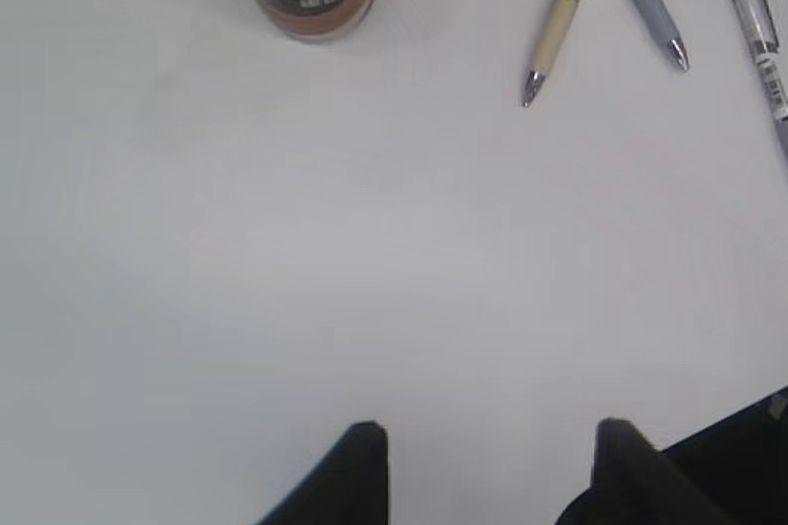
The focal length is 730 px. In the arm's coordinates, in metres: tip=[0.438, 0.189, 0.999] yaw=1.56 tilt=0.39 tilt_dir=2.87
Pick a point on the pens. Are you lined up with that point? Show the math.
Pens: at (776, 75)
Going straight down, the gripper lands at: (432, 351)
Offset right in the picture ≈ 0.171 m
Offset up in the picture ≈ 0.140 m
Picture right, in the arm's axes = (cos(yaw), sin(yaw)) = (cos(1.56), sin(1.56)) = (0.011, 1.000)
Picture up, in the arm's axes = (-sin(yaw), cos(yaw)) = (-1.000, 0.011)
Move = offset right · picture right + offset up · picture up = 0.171 · (0.011, 1.000) + 0.140 · (-1.000, 0.011) = (-0.138, 0.173) m
Goal = tip + move = (0.438, 0.189) + (-0.138, 0.173) = (0.300, 0.362) m
Distance to move = √((-0.138)² + 0.173²) = 0.221 m
Lined up (within 0.02 m)? 0.221 ≥ 0.02, so no
